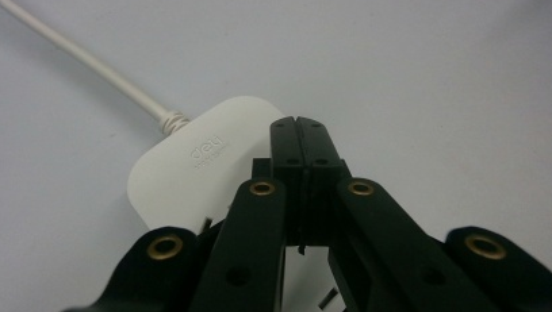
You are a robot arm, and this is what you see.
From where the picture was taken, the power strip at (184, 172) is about 4.3 inches away.
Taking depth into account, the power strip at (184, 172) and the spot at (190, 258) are 2.1 inches apart.
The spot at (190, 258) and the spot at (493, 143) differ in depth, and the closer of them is the spot at (190, 258).
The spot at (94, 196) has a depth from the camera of 5.3 inches.
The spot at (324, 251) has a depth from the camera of 3.7 inches.
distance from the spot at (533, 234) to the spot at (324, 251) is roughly 4.3 inches
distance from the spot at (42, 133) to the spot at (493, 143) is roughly 9.4 inches
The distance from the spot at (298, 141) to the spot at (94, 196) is 4.0 inches.
